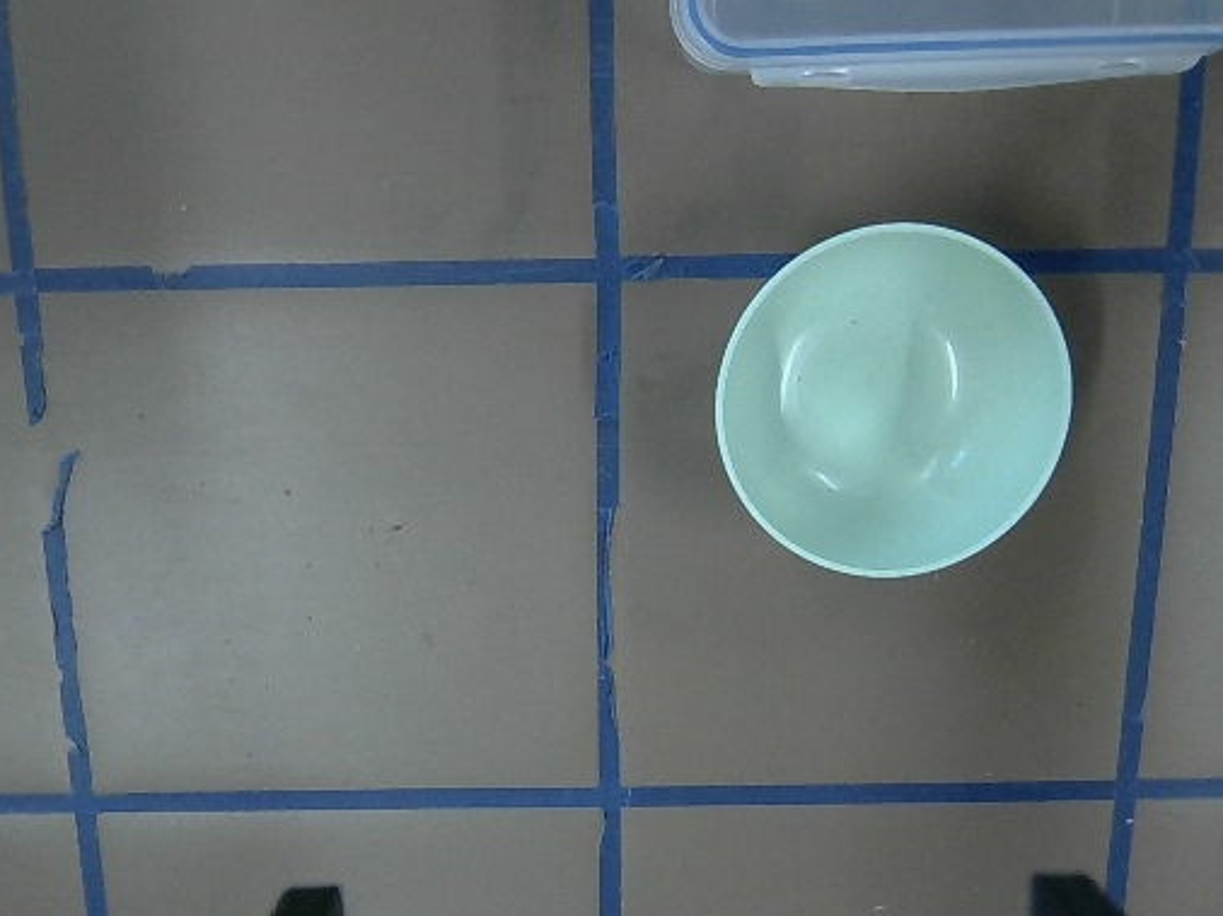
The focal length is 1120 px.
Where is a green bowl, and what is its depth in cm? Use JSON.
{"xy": [895, 373], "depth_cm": 46.9}
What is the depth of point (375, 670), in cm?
50.5
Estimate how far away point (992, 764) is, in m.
0.514
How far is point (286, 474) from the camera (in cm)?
48.5
